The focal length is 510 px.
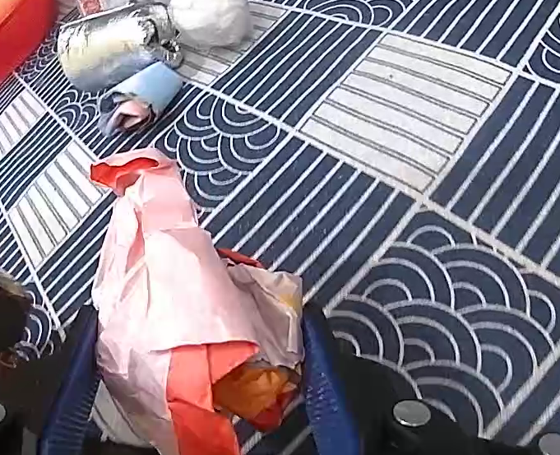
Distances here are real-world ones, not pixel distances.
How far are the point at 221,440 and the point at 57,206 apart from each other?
0.236 metres

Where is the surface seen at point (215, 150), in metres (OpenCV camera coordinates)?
(-0.033, -0.039, 0.252)

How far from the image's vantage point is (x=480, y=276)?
0.533ft

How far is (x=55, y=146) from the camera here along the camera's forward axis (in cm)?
33.0

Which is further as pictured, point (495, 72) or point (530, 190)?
point (495, 72)

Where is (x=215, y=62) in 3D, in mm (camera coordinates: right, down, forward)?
(-38, -101, 296)

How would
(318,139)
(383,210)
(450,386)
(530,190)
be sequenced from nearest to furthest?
(450,386)
(530,190)
(383,210)
(318,139)

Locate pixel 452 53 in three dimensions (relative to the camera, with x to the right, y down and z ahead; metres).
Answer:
(0.082, -0.078, 0.215)

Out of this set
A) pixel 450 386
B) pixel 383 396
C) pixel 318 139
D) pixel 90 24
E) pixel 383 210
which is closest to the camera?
pixel 383 396

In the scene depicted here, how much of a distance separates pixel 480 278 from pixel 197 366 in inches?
4.21

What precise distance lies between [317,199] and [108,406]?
0.120 metres

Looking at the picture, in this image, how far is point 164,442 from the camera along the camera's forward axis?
10.1 cm

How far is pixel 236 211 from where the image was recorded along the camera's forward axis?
0.225m

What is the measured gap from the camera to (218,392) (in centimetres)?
10.4

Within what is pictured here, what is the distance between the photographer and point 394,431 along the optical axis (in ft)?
0.260

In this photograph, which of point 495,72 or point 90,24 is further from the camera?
point 90,24

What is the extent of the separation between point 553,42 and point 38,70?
1.410 feet

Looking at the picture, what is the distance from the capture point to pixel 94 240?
25.8 centimetres

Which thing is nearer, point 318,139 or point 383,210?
point 383,210

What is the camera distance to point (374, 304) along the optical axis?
0.573 ft

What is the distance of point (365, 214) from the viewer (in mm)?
195

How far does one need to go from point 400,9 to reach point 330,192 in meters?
0.117

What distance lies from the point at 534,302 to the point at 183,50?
0.267 m
